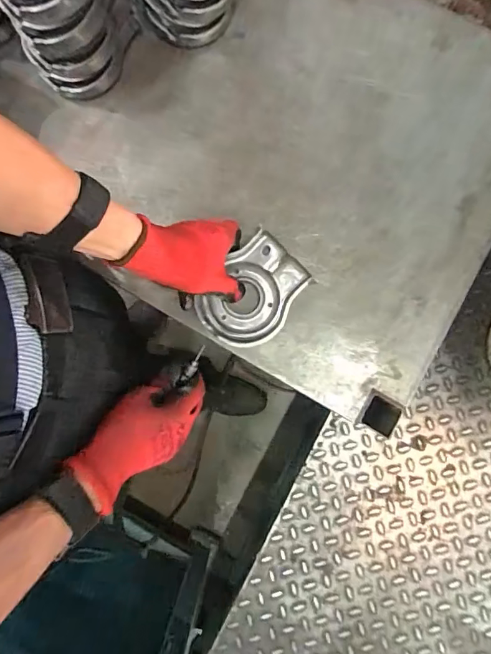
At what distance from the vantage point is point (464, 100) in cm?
50.3

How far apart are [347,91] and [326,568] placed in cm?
86.2

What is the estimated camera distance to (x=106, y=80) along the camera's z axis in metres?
0.511

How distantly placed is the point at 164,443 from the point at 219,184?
29.6 centimetres

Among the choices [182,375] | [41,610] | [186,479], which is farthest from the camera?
[186,479]

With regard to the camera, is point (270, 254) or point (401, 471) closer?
point (270, 254)

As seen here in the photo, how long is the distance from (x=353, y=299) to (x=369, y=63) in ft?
0.971

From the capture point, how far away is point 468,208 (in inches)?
19.37

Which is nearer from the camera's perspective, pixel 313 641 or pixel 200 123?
pixel 200 123

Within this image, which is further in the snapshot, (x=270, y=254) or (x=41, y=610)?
(x=41, y=610)

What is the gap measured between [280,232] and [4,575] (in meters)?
0.401

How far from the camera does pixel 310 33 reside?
1.665 feet

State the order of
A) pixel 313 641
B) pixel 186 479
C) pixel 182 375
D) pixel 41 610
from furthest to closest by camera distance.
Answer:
1. pixel 186 479
2. pixel 313 641
3. pixel 41 610
4. pixel 182 375

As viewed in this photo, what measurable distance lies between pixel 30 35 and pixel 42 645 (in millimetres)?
801

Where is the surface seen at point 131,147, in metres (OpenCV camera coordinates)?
(-0.139, -0.220, 0.511)

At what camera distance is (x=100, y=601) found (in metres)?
0.841

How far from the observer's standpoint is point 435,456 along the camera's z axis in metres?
0.909

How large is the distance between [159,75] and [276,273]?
28.8 cm

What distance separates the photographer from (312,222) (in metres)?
0.499

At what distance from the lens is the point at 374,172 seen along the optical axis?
0.501 m

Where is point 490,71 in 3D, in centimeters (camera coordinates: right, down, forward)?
(30.0, -31.6, 50.4)

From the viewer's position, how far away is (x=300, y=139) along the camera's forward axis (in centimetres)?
50.4

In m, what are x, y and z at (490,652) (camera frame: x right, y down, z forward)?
(0.466, 0.613, 0.874)
